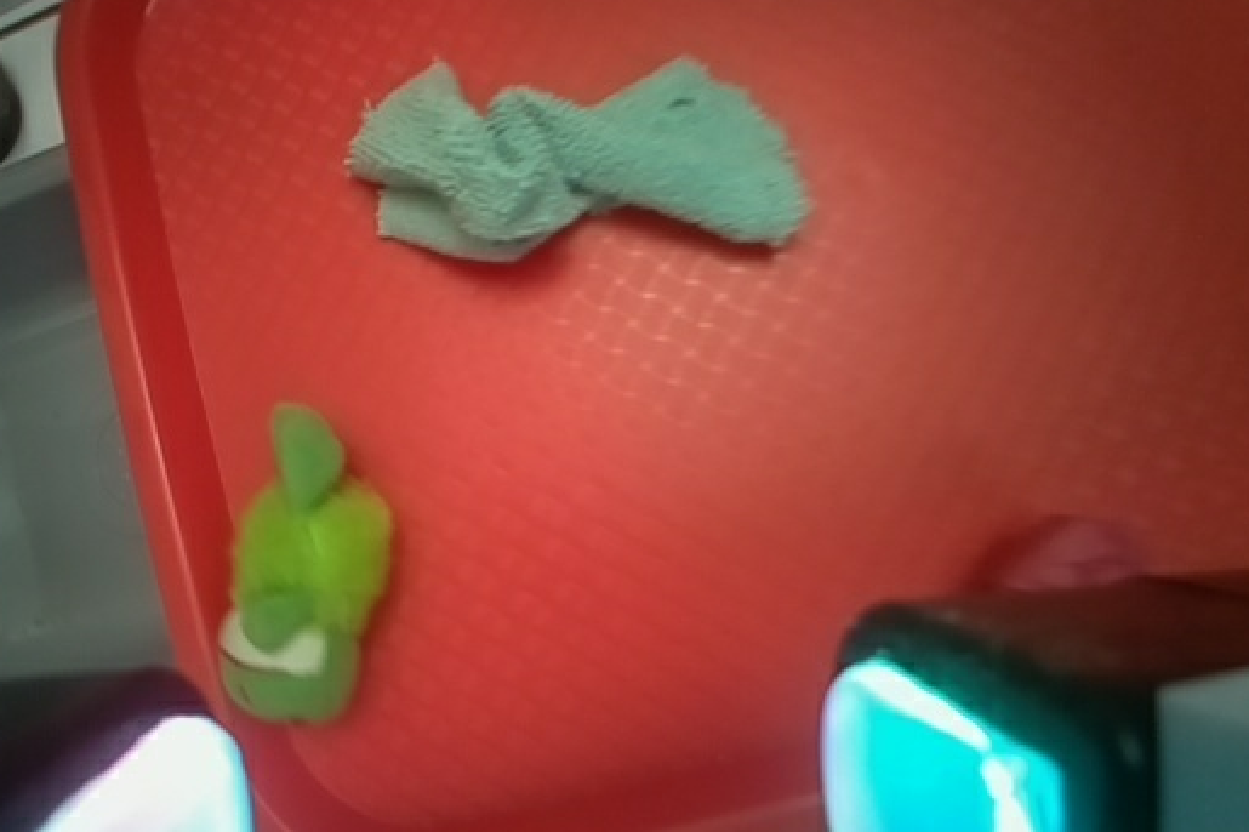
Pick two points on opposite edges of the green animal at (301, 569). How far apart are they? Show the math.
Real size: about 3.6 cm
Opposite edges: (234, 548), (385, 595)
Size in the image = sqrt((385 - 234)^2 + (595 - 548)^2) = 158 px
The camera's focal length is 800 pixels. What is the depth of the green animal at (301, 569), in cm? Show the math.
Distance from the camera = focal length * real size / size in the image = 800 * 3.6 / 158 = 18.2 cm
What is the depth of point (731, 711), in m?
0.195
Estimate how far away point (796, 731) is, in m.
0.193
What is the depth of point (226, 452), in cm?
21.4
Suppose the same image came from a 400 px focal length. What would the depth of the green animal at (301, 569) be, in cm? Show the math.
Distance from the camera = focal length * real size / size in the image = 400 * 3.6 / 158 = 9.1 cm
